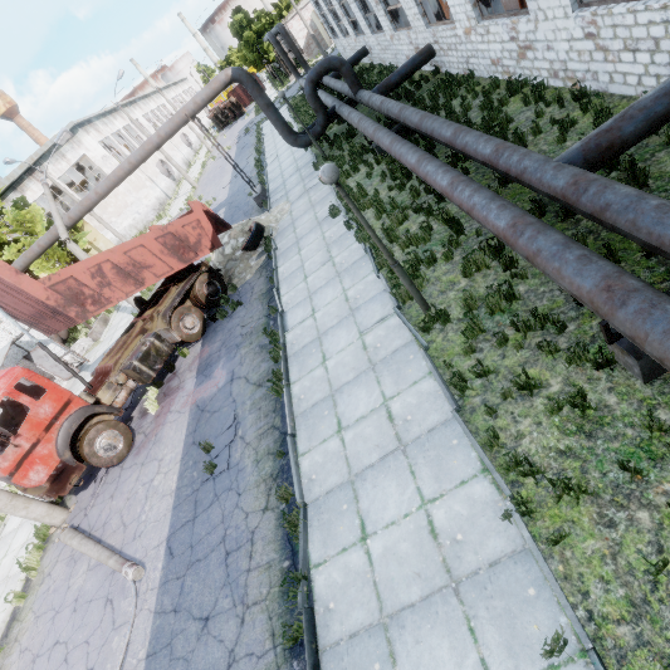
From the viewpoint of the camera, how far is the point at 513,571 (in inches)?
176

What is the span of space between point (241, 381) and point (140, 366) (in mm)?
3691

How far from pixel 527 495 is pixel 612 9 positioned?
9.08 m

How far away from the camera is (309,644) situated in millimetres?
5259

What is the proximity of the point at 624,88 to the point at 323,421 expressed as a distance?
955 cm

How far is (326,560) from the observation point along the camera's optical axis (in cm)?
599

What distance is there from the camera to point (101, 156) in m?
37.1

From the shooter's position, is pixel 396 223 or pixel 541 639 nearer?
pixel 541 639

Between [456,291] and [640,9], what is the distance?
5909 mm

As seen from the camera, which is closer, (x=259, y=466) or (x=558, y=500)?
(x=558, y=500)

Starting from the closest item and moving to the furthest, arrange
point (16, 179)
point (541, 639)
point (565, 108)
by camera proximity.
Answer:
point (541, 639), point (565, 108), point (16, 179)

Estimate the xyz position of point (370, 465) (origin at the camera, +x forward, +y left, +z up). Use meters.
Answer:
(6.54, -0.58, -2.10)

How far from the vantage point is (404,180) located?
12398 mm

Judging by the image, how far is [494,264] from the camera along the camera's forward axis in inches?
301

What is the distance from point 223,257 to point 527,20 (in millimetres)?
12677

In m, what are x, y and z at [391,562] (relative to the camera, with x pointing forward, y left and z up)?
(5.38, -0.75, -2.99)

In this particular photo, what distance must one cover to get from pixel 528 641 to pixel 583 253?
435cm

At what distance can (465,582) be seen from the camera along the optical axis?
471 cm

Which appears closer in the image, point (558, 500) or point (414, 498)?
point (558, 500)

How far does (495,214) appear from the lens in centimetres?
648

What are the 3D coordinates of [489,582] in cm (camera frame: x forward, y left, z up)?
(456, -175, -278)

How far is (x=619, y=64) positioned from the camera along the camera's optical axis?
8052 mm

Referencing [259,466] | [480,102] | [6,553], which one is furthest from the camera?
[6,553]
